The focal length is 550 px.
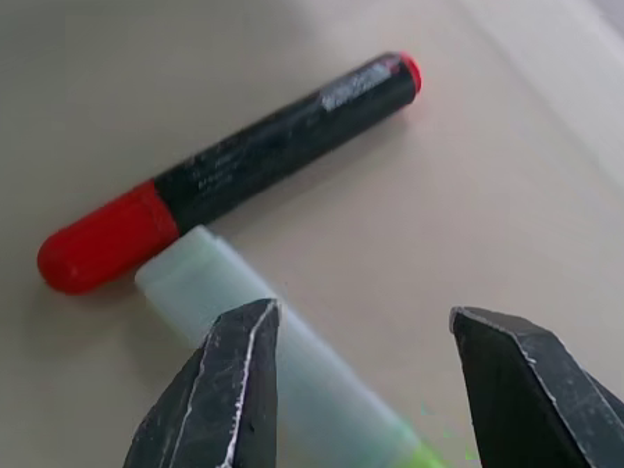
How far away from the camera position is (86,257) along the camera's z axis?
128 millimetres

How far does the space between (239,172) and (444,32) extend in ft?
0.295

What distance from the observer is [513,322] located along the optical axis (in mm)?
82

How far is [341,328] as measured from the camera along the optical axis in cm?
13.5

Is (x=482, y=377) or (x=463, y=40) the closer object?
(x=482, y=377)

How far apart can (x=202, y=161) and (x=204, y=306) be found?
0.038m

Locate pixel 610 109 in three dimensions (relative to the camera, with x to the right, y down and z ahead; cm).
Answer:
(9.8, -4.1, 17.8)

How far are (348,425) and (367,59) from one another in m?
0.112

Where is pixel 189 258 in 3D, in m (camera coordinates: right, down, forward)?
(-0.029, 0.006, 0.129)

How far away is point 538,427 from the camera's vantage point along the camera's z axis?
6.6 centimetres

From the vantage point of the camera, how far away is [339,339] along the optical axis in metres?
0.134

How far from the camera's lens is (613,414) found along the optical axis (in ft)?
0.208

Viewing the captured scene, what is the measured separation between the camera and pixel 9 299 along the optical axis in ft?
0.421

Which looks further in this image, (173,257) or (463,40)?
(463,40)

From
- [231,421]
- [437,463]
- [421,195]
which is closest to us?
[231,421]

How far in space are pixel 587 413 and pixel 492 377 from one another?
0.017 metres

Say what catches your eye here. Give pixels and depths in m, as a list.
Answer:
- highlighter (320, 432): 0.114 m
- red marker (235, 170): 0.141 m

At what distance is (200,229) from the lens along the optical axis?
5.29 inches
